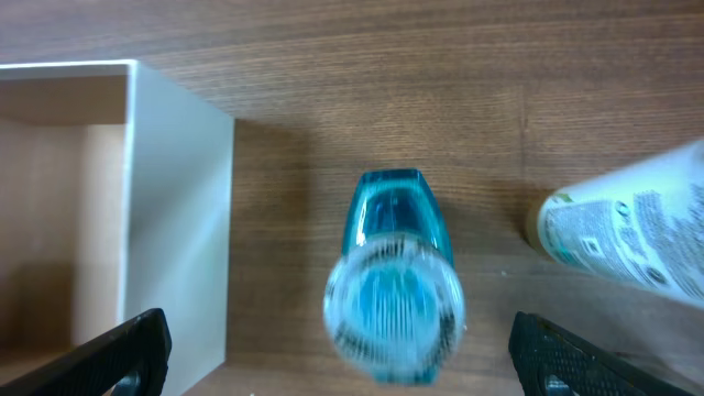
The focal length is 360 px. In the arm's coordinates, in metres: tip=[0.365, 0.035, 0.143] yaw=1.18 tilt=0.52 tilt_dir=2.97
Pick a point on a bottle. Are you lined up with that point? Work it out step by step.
Bottle: pixel (394, 297)
Going straight down, the gripper lands at: (347, 327)
Error right in the image ~ 0.013 m
Error up in the image ~ 0.012 m
Image right, in the arm's axes = (cos(yaw), sin(yaw)) = (cos(1.18), sin(1.18)) = (0.381, 0.925)
Image up, in the arm's axes = (-sin(yaw), cos(yaw)) = (-0.925, 0.381)
Move = error right * image right + error up * image up = 0.013 * (0.381, 0.925) + 0.012 * (-0.925, 0.381) = (-0.006, 0.017) m
New position = tip + move = (0.365, 0.035) + (-0.006, 0.017) = (0.359, 0.052) m
Distance to move = sqrt((-0.006)**2 + 0.017**2) = 0.018 m
Lined up (within 0.02 m)? 0.018 < 0.02, so yes
